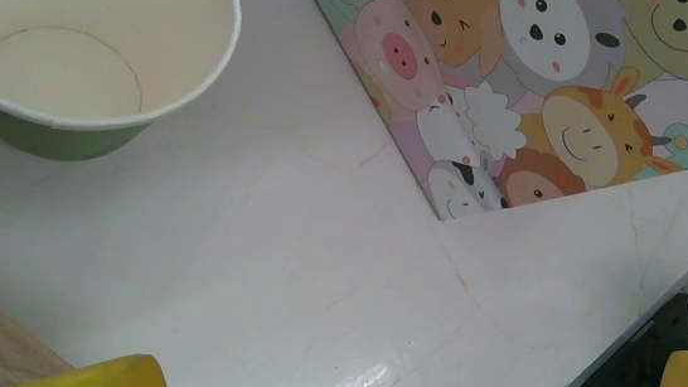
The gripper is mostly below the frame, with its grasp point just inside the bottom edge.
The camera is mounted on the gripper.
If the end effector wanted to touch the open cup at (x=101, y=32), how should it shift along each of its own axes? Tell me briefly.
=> You'd move 14.2 cm left, 4.2 cm up and 16.5 cm forward.
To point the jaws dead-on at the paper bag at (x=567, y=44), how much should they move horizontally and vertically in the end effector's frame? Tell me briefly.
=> Move 6.9 cm right and 3.7 cm up.
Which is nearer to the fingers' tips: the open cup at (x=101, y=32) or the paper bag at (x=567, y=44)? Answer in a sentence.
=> Between the open cup at (x=101, y=32) and the paper bag at (x=567, y=44), the end effector is closest to the paper bag.
